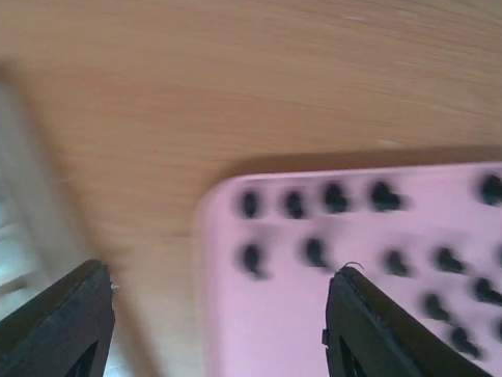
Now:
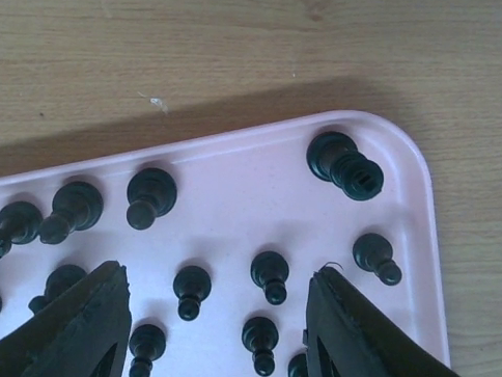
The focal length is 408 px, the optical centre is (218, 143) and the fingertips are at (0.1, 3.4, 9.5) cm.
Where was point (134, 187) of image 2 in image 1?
[366, 192]
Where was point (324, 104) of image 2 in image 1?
[493, 156]
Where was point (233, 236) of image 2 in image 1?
[422, 234]
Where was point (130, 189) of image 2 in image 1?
[363, 193]
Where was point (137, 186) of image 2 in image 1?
[368, 192]
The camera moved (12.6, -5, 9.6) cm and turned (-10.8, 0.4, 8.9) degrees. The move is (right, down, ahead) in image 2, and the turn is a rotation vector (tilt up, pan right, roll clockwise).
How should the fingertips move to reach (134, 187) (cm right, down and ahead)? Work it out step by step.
Match in image 1: (366, 192)
Lens distortion: small
Without the rotation = (366, 192) rotated by (10.8, -0.4, -8.9) degrees = (363, 92)
Parallax in x = 363 - 134 = 229 px
Pixels from centre = 363 - 218 = 145 px
Depth = (focal length * move right - pixels from centre * move ahead) / parallax = (408 * 12.6 - 145 * 9.6) / 229 = (5140.8 - 1392) / 229 = 3748.8 / 229 = 16.4 cm
Right of the camera = (x - centre x) * depth / focal length = (134 - 218) * 16.4 / 408 = -3.4 cm
Down from the camera = (y - centre y) * depth / focal length = (187 - 143) * 16.4 / 408 = 1.8 cm
From the fingertips = (right, down, depth) - fingertips = (-3.4, 1.8, 16.4) - (0.1, 3.4, 9.5) = (-3.5, -1.6, 6.9) cm
Between the fingers? no
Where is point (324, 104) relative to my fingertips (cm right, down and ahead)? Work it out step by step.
Match in image 1: (493, 156)
Lens distortion: small
Without the rotation = (493, 156) rotated by (10.8, -0.4, -8.9) degrees = (487, 35)
Parallax in x = 487 - 324 = 163 px
Pixels from centre = 487 - 218 = 269 px
Depth = (focal length * move right - pixels from centre * move ahead) / parallax = (408 * 12.6 - 269 * 9.6) / 163 = (5140.8 - 2582.4) / 163 = 2558.4 / 163 = 15.7 cm
Right of the camera = (x - centre x) * depth / focal length = (324 - 218) * 15.7 / 408 = 4.1 cm
Down from the camera = (y - centre y) * depth / focal length = (104 - 143) * 15.7 / 408 = -1.5 cm
From the fingertips = (right, down, depth) - fingertips = (4.1, -1.5, 15.7) - (0.1, 3.4, 9.5) = (4.0, -4.9, 6.2) cm
Between the fingers? no
